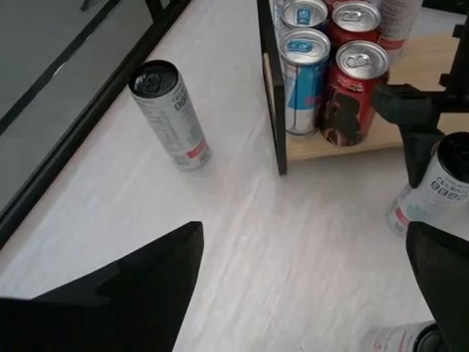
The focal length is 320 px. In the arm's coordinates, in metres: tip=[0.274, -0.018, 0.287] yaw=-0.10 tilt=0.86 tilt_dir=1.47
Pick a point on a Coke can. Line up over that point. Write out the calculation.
Coke can: at (356, 16)
Going straight down, the gripper lands at: (283, 319)
Offset right in the image ≈ 0.081 m
Offset up in the image ≈ 0.294 m
Image right, in the arm's axes = (cos(yaw), sin(yaw)) = (cos(-0.10), sin(-0.10)) = (0.995, -0.100)
Image up, in the arm's axes = (-sin(yaw), cos(yaw)) = (0.100, 0.995)
Move = offset right * image right + offset up * image up = 0.081 * (0.995, -0.100) + 0.294 * (0.100, 0.995) = (0.110, 0.284) m
Target = tip + move = (0.274, -0.018) + (0.110, 0.284) = (0.384, 0.266) m
Length of the move = sqrt(0.110^2 + 0.284^2) = 0.305 m
Lined up before moving (within 0.02 m)? 0.305 >= 0.02, so no
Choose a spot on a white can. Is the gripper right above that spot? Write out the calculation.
White can: at (391, 38)
Going straight down, the gripper lands at: (283, 319)
Offset right in the image ≈ 0.152 m
Offset up in the image ≈ 0.345 m
Image right, in the arm's axes = (cos(yaw), sin(yaw)) = (cos(-0.10), sin(-0.10)) = (0.995, -0.100)
Image up, in the arm's axes = (-sin(yaw), cos(yaw)) = (0.100, 0.995)
Move = offset right * image right + offset up * image up = 0.152 * (0.995, -0.100) + 0.345 * (0.100, 0.995) = (0.186, 0.328) m
Target = tip + move = (0.274, -0.018) + (0.186, 0.328) = (0.460, 0.310) m
Length of the move = sqrt(0.186^2 + 0.328^2) = 0.377 m
Lined up (within 0.02 m)? 0.377 >= 0.02, so no
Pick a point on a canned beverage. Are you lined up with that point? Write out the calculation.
Canned beverage: at (156, 82)
Going straight down, the gripper lands at: (283, 319)
Offset right in the image ≈ -0.134 m
Offset up in the image ≈ 0.213 m
Image right, in the arm's axes = (cos(yaw), sin(yaw)) = (cos(-0.10), sin(-0.10)) = (0.995, -0.100)
Image up, in the arm's axes = (-sin(yaw), cos(yaw)) = (0.100, 0.995)
Move = offset right * image right + offset up * image up = -0.134 * (0.995, -0.100) + 0.213 * (0.100, 0.995) = (-0.112, 0.225) m
Target = tip + move = (0.274, -0.018) + (-0.112, 0.225) = (0.162, 0.207) m
Length of the move = sqrt((-0.112)^2 + 0.225^2) = 0.251 m
Lined up (within 0.02 m)? 0.251 >= 0.02, so no
